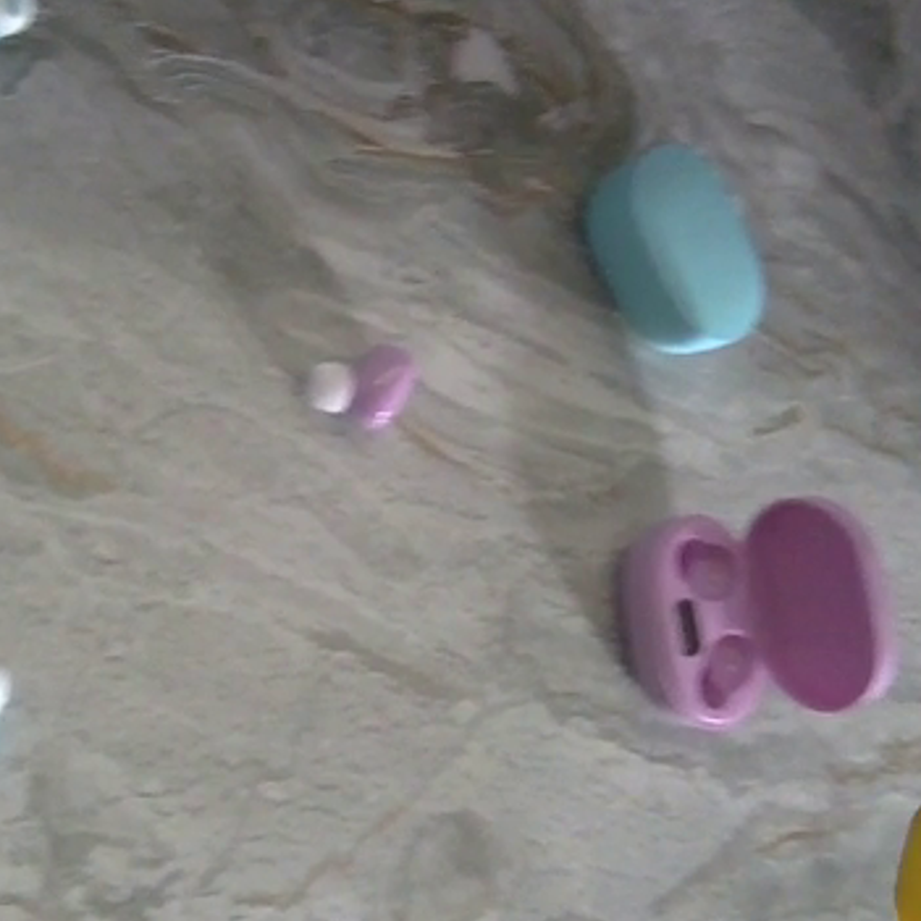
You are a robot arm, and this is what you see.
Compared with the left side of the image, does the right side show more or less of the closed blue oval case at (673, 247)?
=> more
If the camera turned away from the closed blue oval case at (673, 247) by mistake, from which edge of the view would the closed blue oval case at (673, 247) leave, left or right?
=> right
